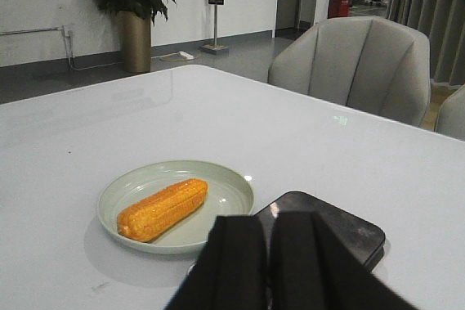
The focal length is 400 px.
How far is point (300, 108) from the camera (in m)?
0.938
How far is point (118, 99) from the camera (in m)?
0.909
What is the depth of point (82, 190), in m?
0.569
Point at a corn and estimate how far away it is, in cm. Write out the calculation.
Pixel: (162, 208)
Edge pixels: (119, 234), (207, 190)
Apparent size = sqrt((207 - 119)**2 + (234 - 190)**2) = 98 px
Physical size ~ 12.3 cm
Depth = focal length * physical size / apparent size = 400 * 12.3 / 98 = 50.2 cm
